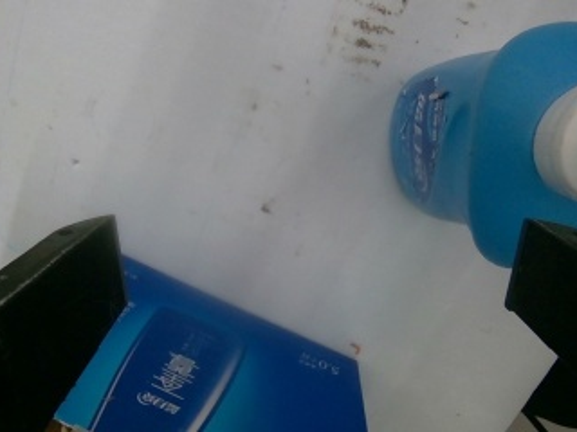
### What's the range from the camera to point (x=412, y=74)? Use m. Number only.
0.273

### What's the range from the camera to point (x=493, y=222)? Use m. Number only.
0.135

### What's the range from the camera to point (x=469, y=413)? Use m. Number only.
0.328

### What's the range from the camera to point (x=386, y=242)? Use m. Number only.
0.300

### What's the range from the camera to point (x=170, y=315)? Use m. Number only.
0.268

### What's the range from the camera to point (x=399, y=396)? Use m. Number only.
0.329

